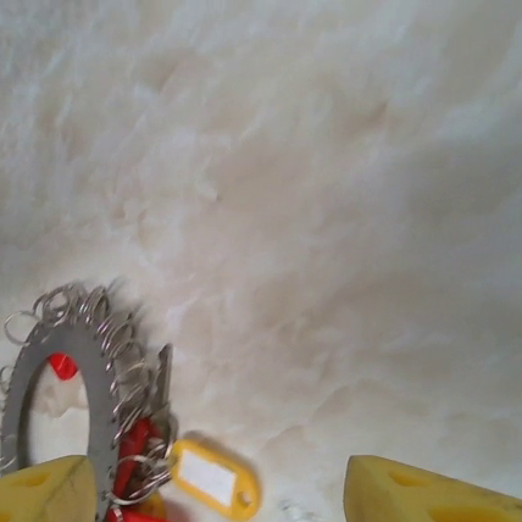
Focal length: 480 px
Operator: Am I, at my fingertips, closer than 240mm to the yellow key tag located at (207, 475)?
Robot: yep
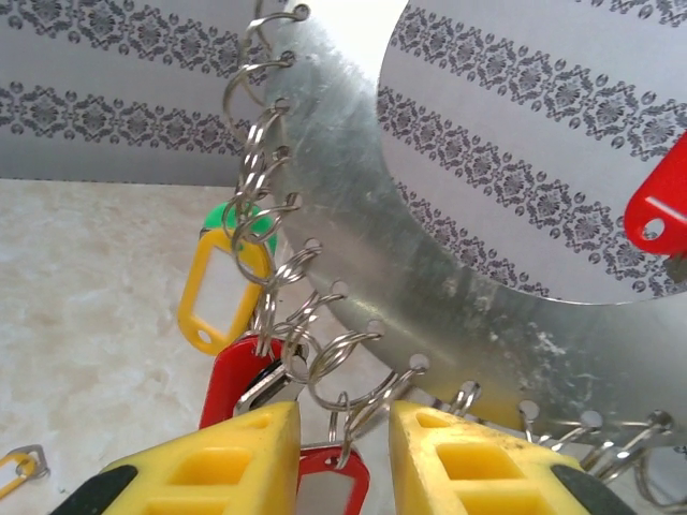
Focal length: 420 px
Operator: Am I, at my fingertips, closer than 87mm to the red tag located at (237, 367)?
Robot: yep
